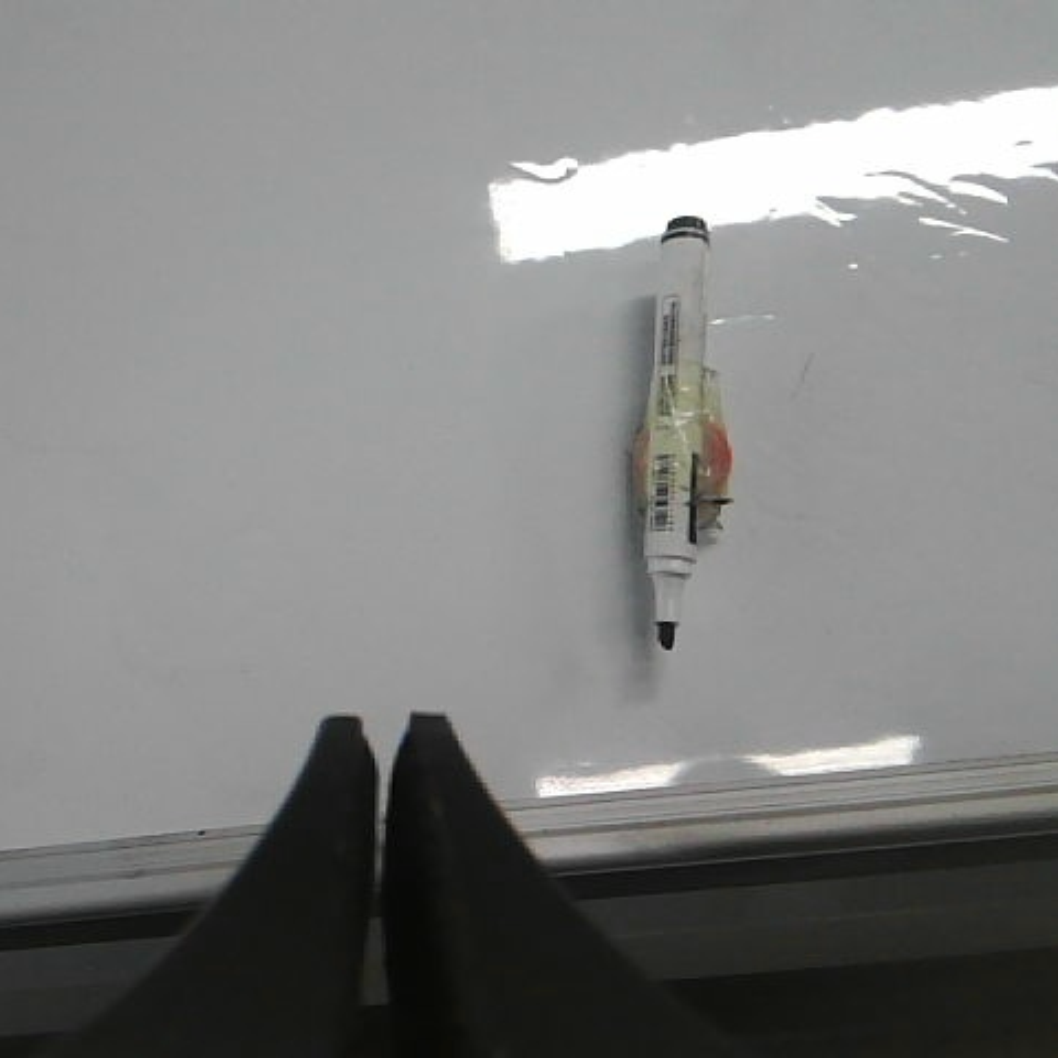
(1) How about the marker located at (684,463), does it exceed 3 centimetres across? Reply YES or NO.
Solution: NO
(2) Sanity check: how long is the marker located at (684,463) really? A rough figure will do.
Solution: ~14 centimetres
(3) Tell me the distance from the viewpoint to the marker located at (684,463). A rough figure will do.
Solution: ~33 centimetres
